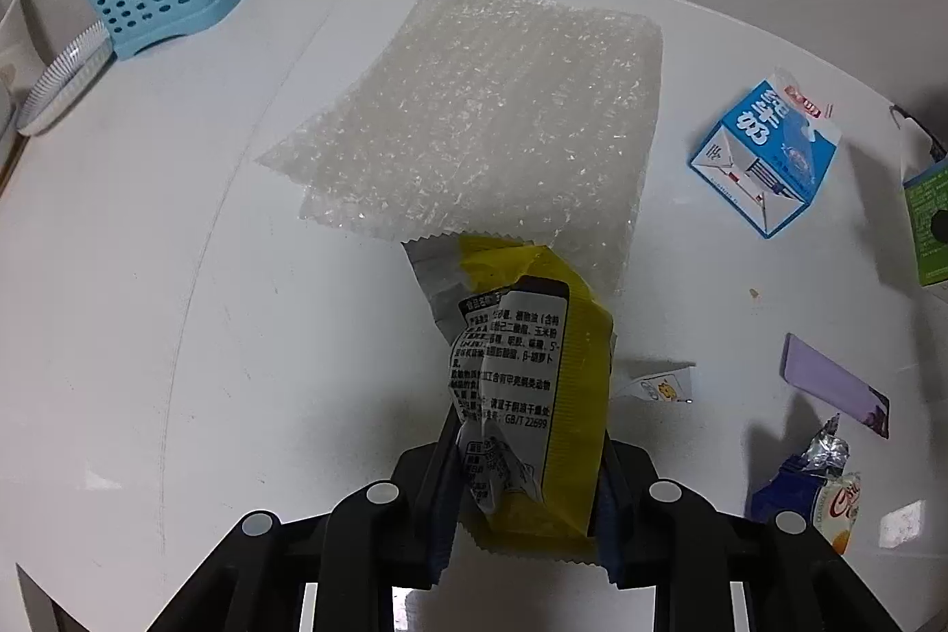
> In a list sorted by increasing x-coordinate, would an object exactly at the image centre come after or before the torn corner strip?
before
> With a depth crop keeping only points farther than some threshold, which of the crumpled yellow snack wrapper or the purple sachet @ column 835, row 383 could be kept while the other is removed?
the purple sachet
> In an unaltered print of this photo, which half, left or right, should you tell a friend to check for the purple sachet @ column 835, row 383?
right
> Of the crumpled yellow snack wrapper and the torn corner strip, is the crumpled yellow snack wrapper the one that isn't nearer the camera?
no
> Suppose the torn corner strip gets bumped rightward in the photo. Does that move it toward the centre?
no
